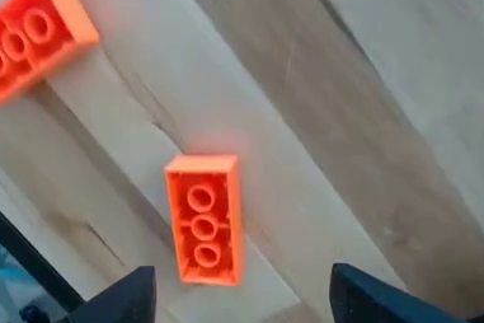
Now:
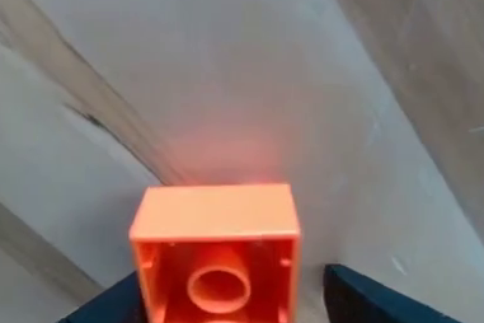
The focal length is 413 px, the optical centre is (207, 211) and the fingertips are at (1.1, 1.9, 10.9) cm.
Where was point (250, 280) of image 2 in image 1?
[213, 194]
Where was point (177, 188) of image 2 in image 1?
[188, 156]
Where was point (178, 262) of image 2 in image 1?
[183, 183]
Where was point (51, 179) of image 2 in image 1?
[138, 151]
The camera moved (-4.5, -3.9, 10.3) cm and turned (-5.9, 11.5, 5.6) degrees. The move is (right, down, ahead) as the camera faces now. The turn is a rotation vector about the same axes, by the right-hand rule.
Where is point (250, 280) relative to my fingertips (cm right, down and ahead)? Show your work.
Match in image 1: (213, 194)
Lens distortion: small
Without the rotation = (213, 194) rotated by (5.9, -11.5, -5.6) degrees = (125, 154)
Disparity in y = 154 - 280 = -126 px
Pixels from centre = 154 - 211 = -57 px
Depth = (focal length × move down - pixels from centre × move ahead) / disparity = (413 × (-3.9) - (-57) × 10.3) / (-126) = (-1610.7 - (-587.1)) / (-126) = -1023.6 / (-126) = 8.1 cm
Right of the camera = (x - centre x) × depth / focal length = (250 - 207) × 8.1 / 413 = 0.8 cm
Down from the camera = (y - centre y) × depth / focal length = (280 - 211) × 8.1 / 413 = 1.4 cm
Offset = (right, down, depth) - fingertips = (0.8, 1.4, 8.1) - (1.1, 1.9, 10.9) = (-0.3, -0.5, -2.8) cm
Between the fingers? maybe
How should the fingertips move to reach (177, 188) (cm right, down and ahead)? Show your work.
Match in image 1: (188, 156)
Lens distortion: small
Without the rotation = (188, 156) rotated by (5.9, -11.5, -5.6) degrees = (94, 116)
Disparity in x = 94 - 177 = -83 px
Pixels from centre = 94 - 207 = -113 px
Depth = (focal length × move right - pixels from centre × move ahead) / disparity = (413 × (-4.5) - (-113) × 10.3) / (-83) = (-1858.5 - (-1163.9)) / (-83) = -694.6 / (-83) = 8.4 cm
Right of the camera = (x - centre x) × depth / focal length = (177 - 207) × 8.4 / 413 = -0.6 cm
Down from the camera = (y - centre y) × depth / focal length = (188 - 211) × 8.4 / 413 = -0.5 cm
Offset = (right, down, depth) - fingertips = (-0.6, -0.5, 8.4) - (1.1, 1.9, 10.9) = (-1.7, -2.4, -2.5) cm
Between the fingers? no
